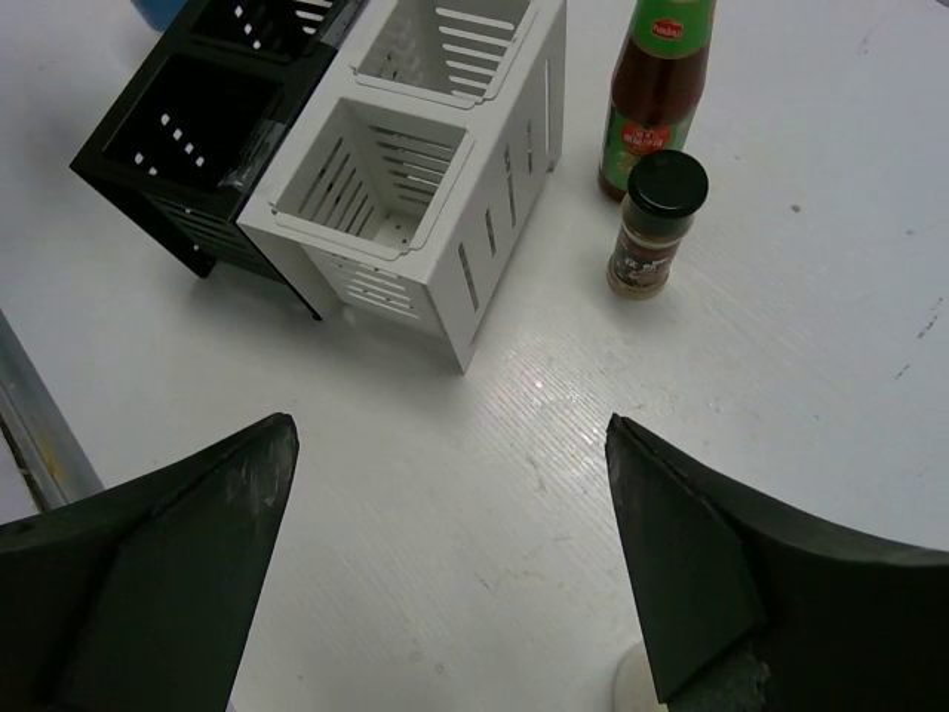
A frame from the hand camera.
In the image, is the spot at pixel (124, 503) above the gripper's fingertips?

Nope.

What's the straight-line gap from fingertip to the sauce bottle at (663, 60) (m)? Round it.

0.25

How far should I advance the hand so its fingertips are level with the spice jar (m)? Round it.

0.17

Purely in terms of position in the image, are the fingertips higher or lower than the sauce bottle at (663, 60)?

Lower.

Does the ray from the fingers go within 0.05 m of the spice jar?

Nope.

